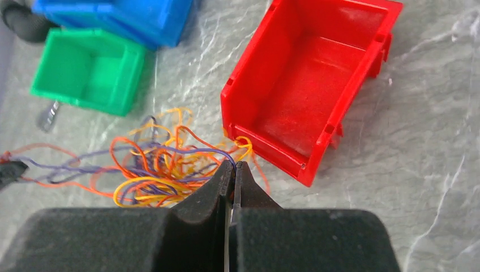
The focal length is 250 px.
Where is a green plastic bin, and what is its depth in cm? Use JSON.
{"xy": [92, 63], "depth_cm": 48.7}
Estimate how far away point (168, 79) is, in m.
0.401
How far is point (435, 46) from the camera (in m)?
0.258
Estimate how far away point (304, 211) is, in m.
0.033
